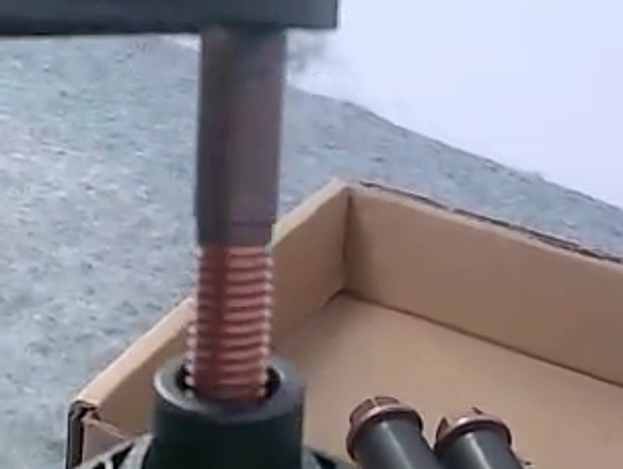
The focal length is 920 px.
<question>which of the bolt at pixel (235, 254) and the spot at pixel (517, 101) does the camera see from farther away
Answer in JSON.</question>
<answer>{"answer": "spot at pixel (517, 101)"}</answer>
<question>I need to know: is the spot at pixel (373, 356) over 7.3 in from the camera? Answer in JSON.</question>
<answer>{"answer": true}</answer>
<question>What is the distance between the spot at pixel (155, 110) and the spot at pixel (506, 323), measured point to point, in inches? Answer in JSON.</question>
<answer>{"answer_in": 8.4}</answer>
